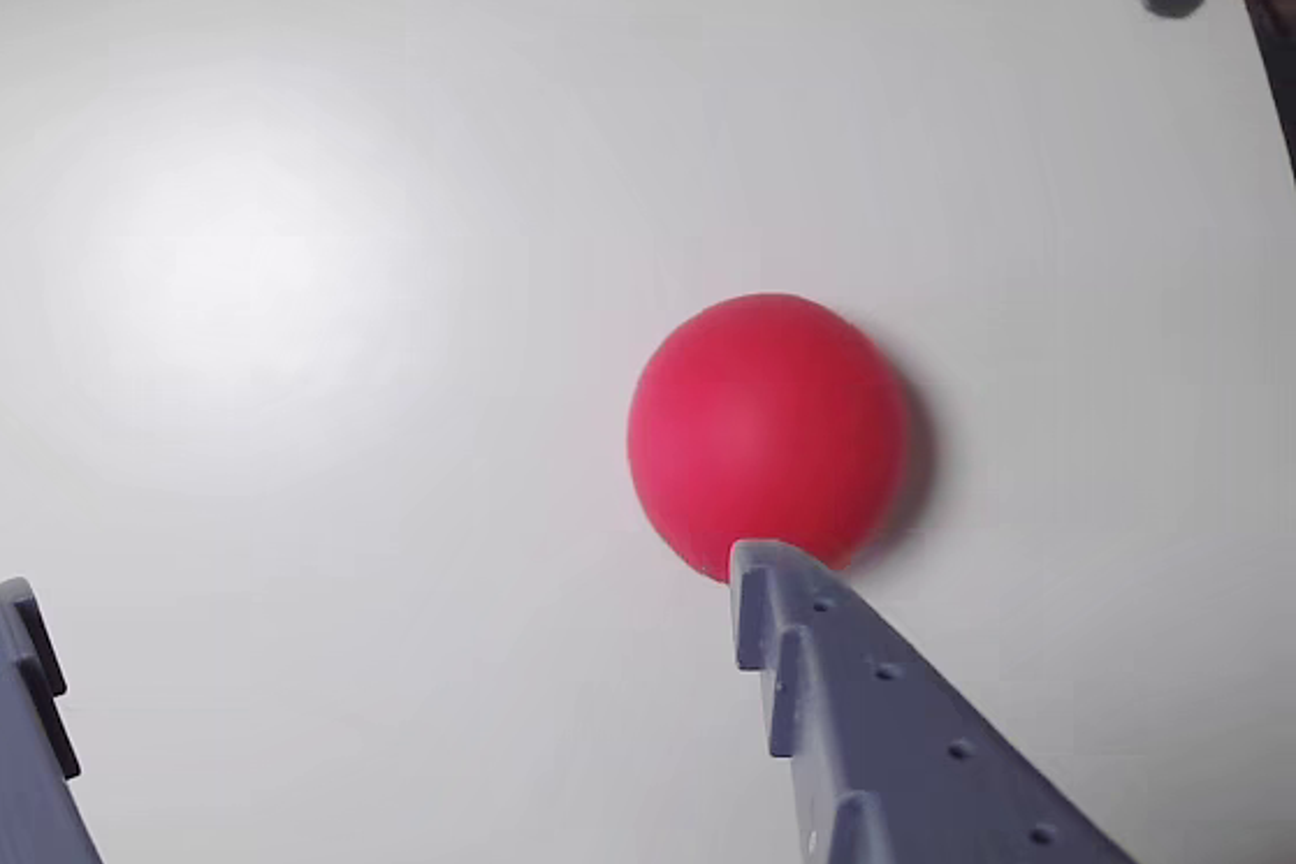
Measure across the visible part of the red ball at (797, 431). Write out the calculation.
True size ≈ 6.1 cm
Edge pixels: (629, 451), (913, 418)
Apparent size = √((913 − 629)² + (451 − 418)²) = 286 px
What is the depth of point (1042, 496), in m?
0.302
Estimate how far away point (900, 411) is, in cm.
26.8
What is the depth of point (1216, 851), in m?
0.293
